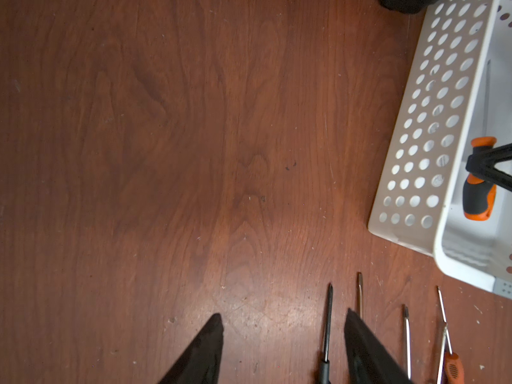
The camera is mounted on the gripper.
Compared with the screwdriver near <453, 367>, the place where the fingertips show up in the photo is higher.
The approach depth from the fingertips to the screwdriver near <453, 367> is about 7cm.
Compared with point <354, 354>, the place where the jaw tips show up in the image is higher.
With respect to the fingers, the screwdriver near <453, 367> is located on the right.
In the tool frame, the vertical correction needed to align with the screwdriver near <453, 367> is 19cm down.
